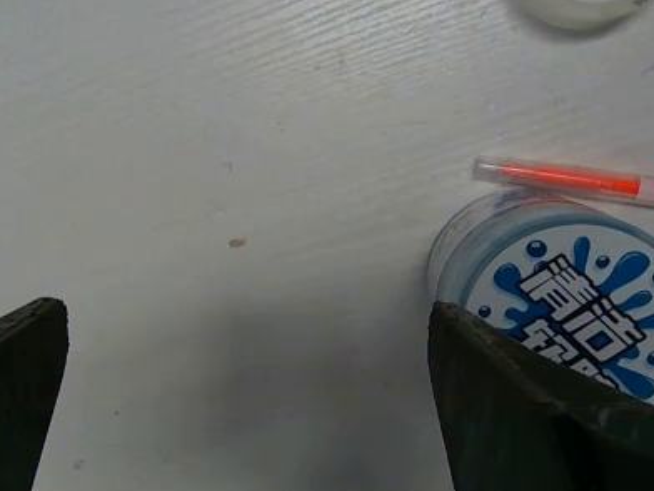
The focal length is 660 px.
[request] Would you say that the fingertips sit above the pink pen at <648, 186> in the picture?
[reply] No.
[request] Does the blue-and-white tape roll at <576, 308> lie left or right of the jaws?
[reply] Right, judging by the image.
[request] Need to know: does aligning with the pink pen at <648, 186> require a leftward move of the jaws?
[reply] no
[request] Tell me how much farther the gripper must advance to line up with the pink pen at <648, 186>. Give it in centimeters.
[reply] Roughly 7.4 cm ahead of the tips.
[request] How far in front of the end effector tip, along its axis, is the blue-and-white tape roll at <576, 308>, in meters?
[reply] Approx. 0.013 m.
